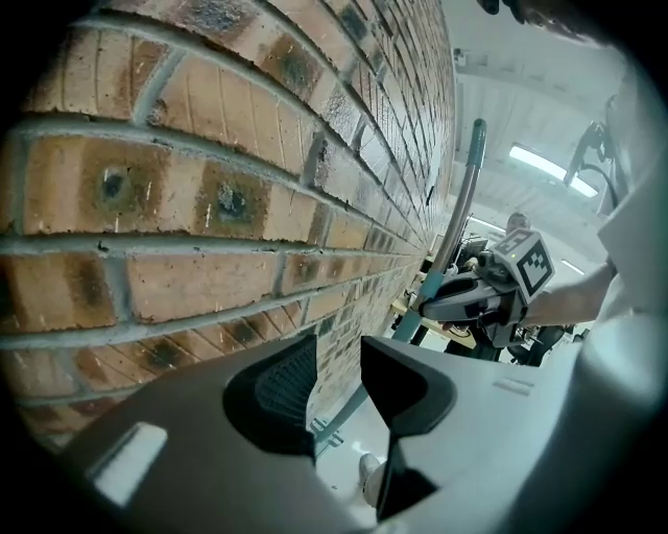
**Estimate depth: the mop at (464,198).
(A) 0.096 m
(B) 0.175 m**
B

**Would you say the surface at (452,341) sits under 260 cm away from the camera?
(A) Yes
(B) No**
A

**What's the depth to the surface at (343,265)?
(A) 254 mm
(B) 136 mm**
A

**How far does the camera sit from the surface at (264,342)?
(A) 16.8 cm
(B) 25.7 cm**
A

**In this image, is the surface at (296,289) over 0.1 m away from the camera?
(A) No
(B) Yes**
B

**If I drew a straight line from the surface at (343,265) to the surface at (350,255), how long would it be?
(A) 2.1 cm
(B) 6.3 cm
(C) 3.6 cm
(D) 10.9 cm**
A

